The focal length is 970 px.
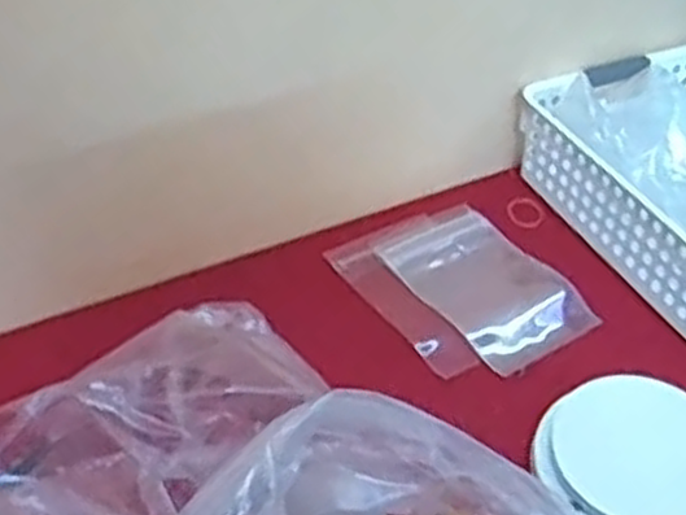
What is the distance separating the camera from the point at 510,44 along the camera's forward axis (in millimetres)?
830

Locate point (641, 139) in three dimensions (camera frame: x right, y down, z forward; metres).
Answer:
(0.244, -0.096, 0.777)

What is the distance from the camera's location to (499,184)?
851 mm

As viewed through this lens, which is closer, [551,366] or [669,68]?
[551,366]

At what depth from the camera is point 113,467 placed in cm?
56.1

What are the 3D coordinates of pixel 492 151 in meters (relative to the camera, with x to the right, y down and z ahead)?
(0.135, -0.095, 0.868)

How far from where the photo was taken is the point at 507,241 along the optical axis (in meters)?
0.776

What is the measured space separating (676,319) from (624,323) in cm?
3.8

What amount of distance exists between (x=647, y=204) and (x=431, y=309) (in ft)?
0.577

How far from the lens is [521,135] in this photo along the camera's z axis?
826 millimetres

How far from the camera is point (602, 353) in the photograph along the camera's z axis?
2.212ft

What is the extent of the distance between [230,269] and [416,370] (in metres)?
0.168

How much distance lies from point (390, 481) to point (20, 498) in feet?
0.667

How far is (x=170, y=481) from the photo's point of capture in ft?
1.777

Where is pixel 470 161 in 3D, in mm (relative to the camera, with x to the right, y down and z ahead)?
(116, -86, 871)

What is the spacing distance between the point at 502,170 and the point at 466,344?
23.3 cm

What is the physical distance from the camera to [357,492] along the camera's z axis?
0.465 m

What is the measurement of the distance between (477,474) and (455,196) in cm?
38.9

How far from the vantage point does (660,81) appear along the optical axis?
856mm
